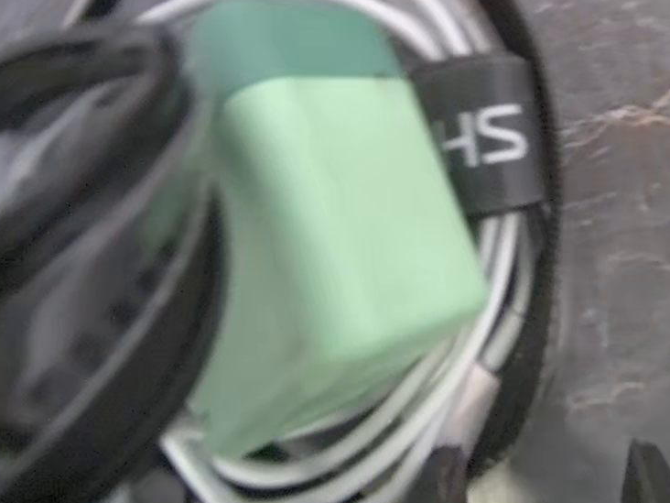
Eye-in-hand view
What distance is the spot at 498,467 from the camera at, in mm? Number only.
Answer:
114
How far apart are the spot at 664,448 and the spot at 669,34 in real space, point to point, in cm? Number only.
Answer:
7
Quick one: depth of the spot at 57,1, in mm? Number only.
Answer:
166
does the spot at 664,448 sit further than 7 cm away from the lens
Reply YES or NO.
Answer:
YES
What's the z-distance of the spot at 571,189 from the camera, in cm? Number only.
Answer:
10
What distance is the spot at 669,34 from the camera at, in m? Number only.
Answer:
0.09
